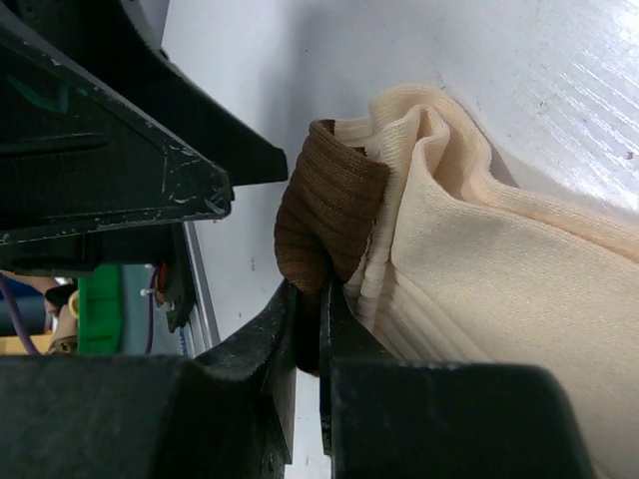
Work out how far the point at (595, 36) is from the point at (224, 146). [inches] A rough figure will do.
Approximately 6 in
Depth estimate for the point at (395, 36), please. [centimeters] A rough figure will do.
Approximately 14 cm
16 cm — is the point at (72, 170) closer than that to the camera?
Yes
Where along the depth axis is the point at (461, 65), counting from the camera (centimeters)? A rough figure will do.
Approximately 12 cm
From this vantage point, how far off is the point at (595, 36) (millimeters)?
Approximately 89 mm
